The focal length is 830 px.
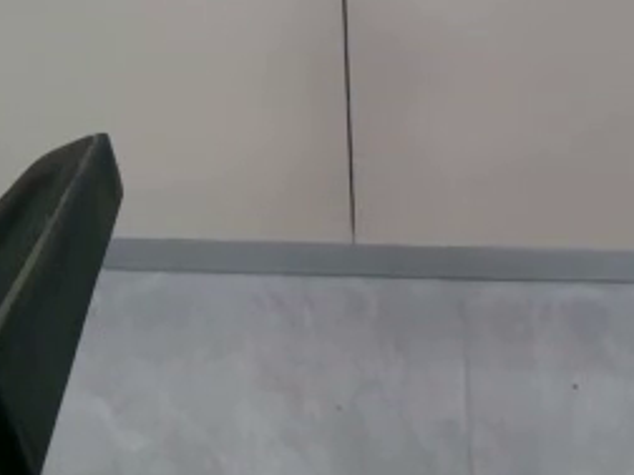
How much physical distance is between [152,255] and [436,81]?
465 millimetres

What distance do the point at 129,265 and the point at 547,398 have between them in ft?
1.74

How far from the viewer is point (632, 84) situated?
717mm

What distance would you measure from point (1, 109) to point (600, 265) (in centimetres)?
69.5

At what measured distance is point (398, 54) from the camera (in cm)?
71.7

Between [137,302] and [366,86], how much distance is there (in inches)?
17.36

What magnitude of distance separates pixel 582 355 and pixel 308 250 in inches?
13.56

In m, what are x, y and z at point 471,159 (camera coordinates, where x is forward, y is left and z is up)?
(0.805, -0.155, 0.078)

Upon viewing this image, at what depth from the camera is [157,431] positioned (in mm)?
900

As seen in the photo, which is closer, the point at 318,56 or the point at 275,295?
the point at 318,56

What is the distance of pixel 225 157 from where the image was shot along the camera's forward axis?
82.7cm

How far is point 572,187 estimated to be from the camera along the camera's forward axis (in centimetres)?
81.9

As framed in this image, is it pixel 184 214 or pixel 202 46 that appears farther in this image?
pixel 184 214

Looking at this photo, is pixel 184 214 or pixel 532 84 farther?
pixel 184 214

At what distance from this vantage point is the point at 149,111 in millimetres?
789

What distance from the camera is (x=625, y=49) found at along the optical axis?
0.69 metres

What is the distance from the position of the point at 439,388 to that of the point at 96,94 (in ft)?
1.56

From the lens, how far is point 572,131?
0.77 meters

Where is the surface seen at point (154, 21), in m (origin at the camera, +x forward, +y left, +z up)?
(0.713, 0.140, 0.189)

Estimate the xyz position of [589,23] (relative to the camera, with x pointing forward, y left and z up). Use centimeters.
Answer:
(67.7, -23.3, 18.2)

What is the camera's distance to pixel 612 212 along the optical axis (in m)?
0.84
